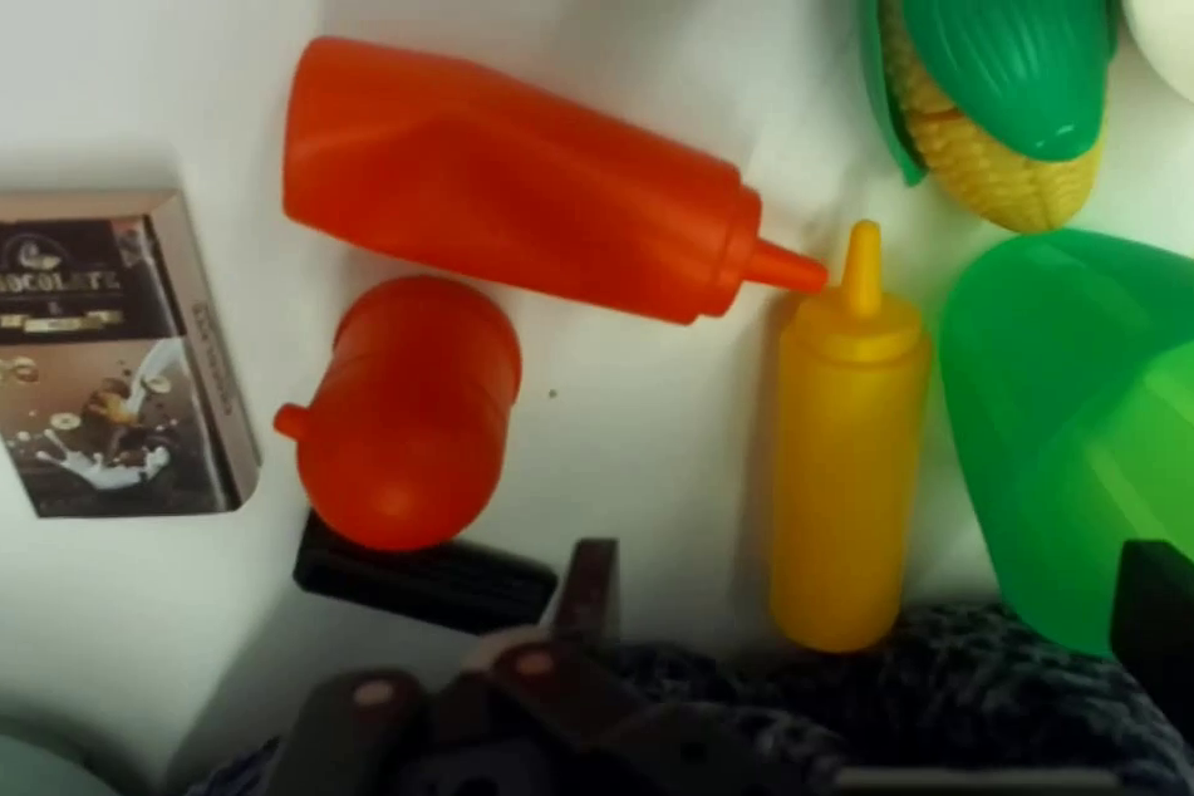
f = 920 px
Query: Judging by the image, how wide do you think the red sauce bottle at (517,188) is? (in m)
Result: 0.037 m
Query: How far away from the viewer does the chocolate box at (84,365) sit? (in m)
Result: 0.199 m
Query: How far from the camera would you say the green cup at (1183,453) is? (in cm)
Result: 20.6 cm
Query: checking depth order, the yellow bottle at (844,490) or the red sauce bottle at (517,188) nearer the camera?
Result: the red sauce bottle
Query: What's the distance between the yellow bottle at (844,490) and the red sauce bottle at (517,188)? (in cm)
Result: 10.6 cm
